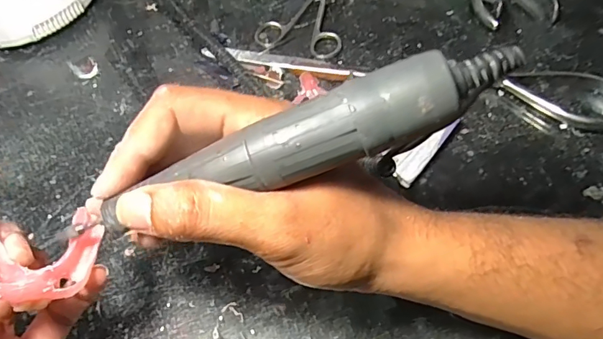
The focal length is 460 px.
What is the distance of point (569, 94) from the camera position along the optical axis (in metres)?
0.35

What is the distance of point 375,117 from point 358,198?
0.04 meters

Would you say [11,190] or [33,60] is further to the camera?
[33,60]

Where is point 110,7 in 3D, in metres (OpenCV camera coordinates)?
(-0.176, -0.149, 0.439)

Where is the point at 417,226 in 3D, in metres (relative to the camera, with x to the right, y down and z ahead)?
(0.050, 0.025, 0.200)

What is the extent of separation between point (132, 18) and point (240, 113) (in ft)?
0.96

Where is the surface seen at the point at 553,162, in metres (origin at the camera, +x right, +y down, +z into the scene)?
(0.170, -0.004, 0.318)

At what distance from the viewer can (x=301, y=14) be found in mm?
415

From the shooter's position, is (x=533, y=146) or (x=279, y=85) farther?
(x=279, y=85)

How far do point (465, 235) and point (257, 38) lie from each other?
27.0cm

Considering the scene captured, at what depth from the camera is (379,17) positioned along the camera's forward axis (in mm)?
413

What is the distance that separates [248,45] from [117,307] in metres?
0.23

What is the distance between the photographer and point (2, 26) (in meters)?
0.39

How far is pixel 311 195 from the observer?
17.9 centimetres

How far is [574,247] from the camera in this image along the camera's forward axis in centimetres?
19.8

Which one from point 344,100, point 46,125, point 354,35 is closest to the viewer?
point 344,100

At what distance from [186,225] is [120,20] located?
0.33m

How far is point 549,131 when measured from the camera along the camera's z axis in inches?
13.24

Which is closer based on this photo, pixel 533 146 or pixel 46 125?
pixel 533 146

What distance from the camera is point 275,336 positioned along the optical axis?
25.8 centimetres

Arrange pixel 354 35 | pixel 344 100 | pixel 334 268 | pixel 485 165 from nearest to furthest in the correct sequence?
pixel 344 100
pixel 334 268
pixel 485 165
pixel 354 35

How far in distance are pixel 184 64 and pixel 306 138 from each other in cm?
25.8

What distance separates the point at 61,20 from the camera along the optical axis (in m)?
0.41
